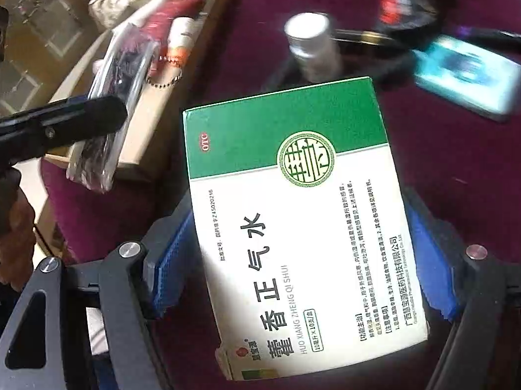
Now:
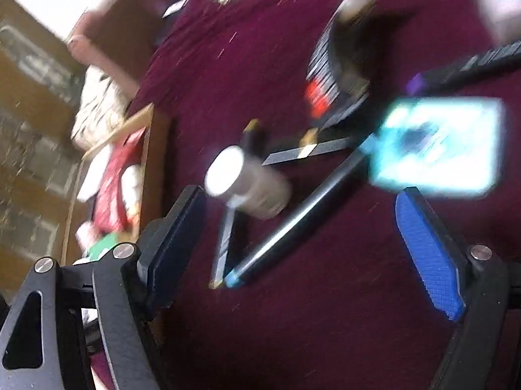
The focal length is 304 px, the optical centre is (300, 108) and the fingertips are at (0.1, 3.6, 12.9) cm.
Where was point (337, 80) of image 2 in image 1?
[414, 0]
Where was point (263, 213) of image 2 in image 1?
[311, 76]
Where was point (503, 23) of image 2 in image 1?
out of view
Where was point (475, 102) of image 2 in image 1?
[505, 57]
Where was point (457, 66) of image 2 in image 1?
[498, 33]
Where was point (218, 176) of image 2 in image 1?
[300, 27]
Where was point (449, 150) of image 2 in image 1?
[478, 79]
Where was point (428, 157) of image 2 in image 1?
[461, 76]
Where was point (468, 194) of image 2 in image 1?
[485, 110]
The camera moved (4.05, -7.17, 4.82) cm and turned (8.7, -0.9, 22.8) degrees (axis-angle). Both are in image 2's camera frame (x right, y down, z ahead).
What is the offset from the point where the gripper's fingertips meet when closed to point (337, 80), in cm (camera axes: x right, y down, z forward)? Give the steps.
In image 1: (414, 0)
Lens distortion: too large to triangulate
Depth by eye: about 20.5 cm
Right of the camera = (x - centre x) * depth / focal length = (337 - 300) * 20.5 / 304 = 2.5 cm
Down from the camera = (y - centre y) * depth / focal length = (80 - 108) * 20.5 / 304 = -1.9 cm
Offset = (right, down, depth) - fingertips = (2.5, -1.9, 20.5) - (0.1, 3.6, 12.9) = (2.4, -5.5, 7.6) cm
Is that point where the fingertips would close? no
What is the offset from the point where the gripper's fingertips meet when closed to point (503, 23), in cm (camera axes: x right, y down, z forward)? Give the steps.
In image 1: out of view, so can't triangulate
Depth by eye: about 16.7 cm
Right of the camera: about 13.8 cm
Down from the camera: about -5.8 cm
Offset = (right, down, depth) - fingertips = (13.8, -5.8, 16.7) - (0.1, 3.6, 12.9) = (13.7, -9.4, 3.8) cm
Is that point where the fingertips would close? no
